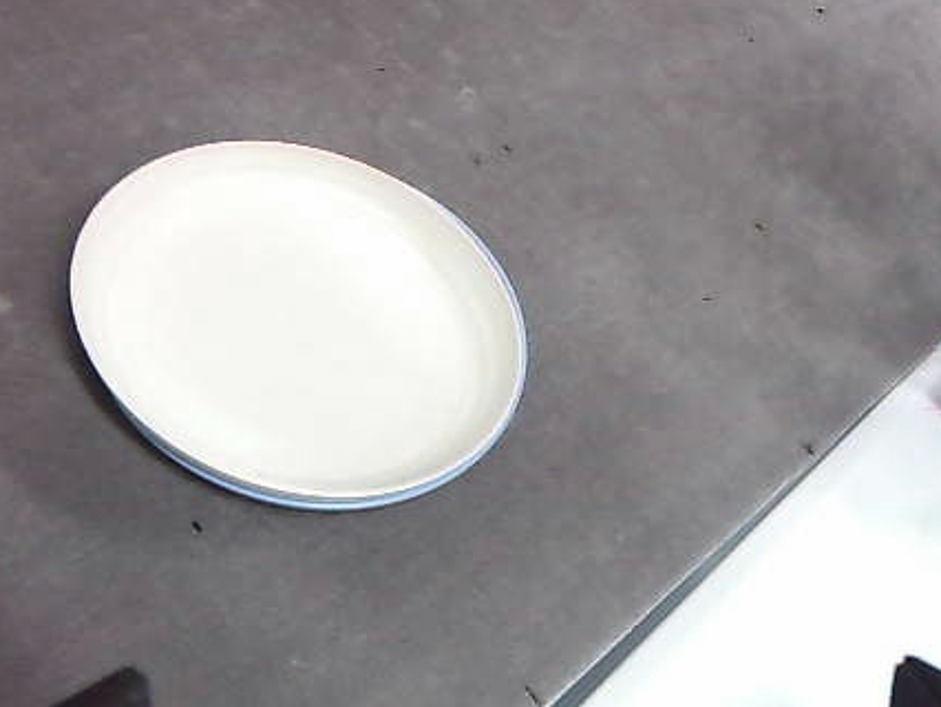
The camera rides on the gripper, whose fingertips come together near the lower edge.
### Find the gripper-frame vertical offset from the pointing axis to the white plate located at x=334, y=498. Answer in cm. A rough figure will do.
down: 10 cm

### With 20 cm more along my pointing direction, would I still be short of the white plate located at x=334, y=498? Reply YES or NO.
YES

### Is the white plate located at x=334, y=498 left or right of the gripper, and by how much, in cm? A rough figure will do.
left: 8 cm

